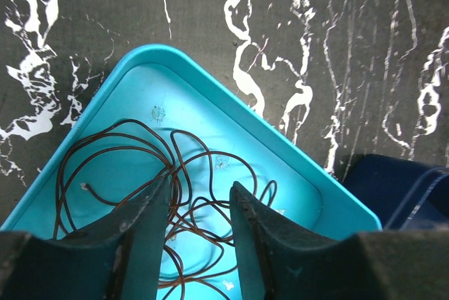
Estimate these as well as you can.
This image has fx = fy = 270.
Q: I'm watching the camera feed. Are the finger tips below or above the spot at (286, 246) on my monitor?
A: Above
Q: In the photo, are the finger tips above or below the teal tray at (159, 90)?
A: Below
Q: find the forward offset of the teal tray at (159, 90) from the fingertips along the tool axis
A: Around 5.9cm
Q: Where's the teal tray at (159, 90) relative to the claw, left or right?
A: Left
